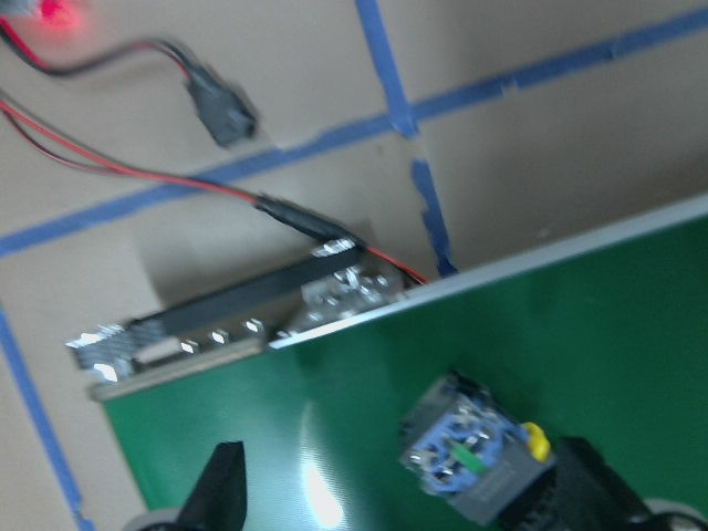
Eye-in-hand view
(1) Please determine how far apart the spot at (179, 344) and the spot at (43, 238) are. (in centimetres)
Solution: Somewhere around 11.8 cm.
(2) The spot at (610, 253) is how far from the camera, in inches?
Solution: It's about 7.4 in away.
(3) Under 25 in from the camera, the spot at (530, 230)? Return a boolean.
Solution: true
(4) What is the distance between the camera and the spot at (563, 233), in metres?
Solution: 0.259 m from the camera.
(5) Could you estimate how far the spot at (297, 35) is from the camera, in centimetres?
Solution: 24.7 cm.
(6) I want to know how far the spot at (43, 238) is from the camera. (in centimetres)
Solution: About 26.9 cm.
